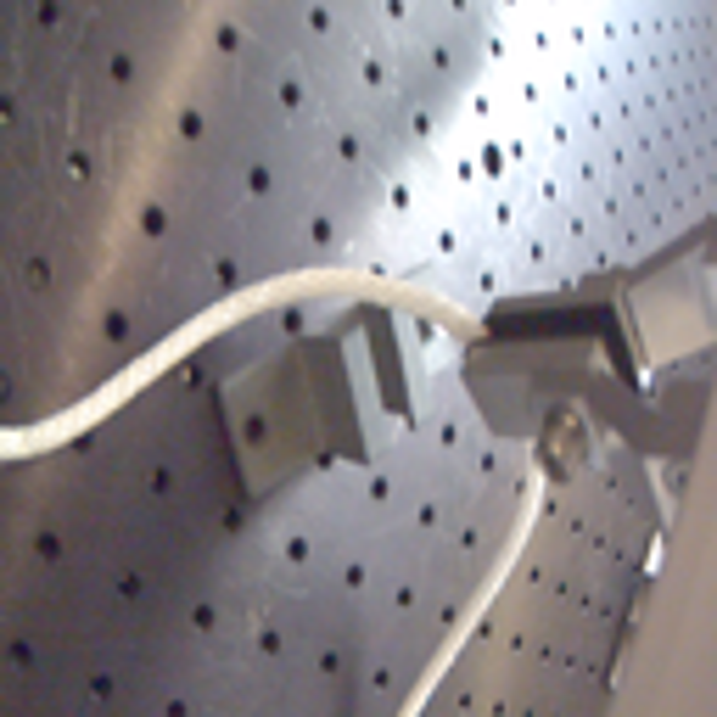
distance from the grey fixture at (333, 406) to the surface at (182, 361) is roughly 45 mm
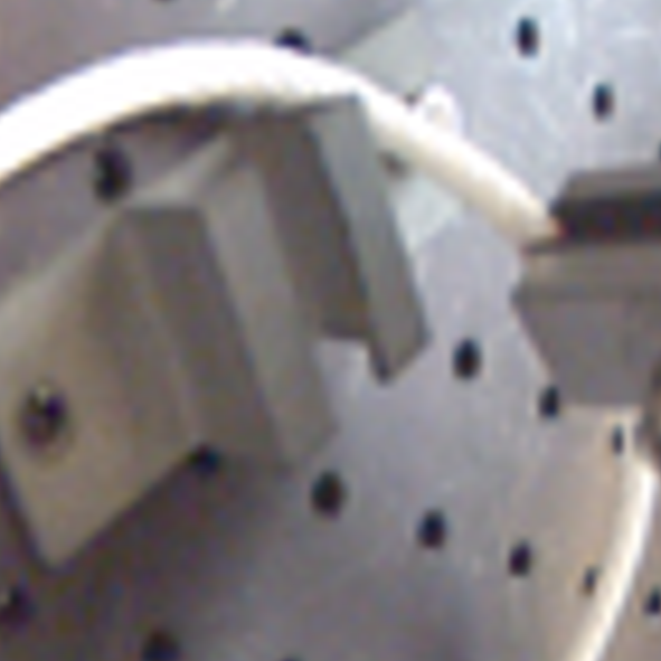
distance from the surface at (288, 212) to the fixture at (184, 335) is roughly 19 mm
